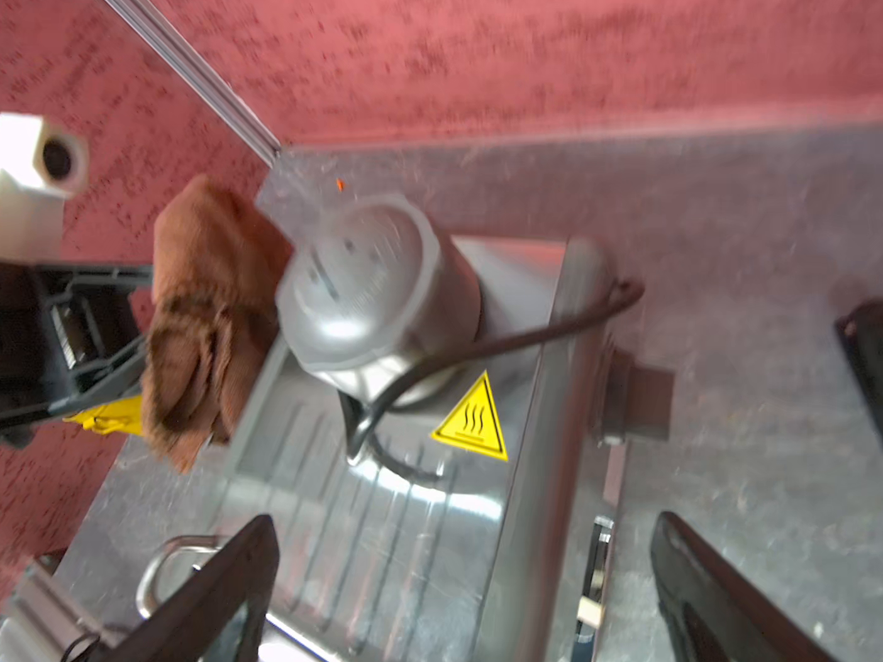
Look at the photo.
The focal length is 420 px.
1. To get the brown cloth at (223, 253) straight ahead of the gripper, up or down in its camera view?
Up
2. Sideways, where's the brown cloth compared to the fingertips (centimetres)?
11.3 cm left
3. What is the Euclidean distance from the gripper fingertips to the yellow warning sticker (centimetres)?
Around 7.0 cm
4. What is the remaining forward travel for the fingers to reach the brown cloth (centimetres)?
Around 12.6 cm
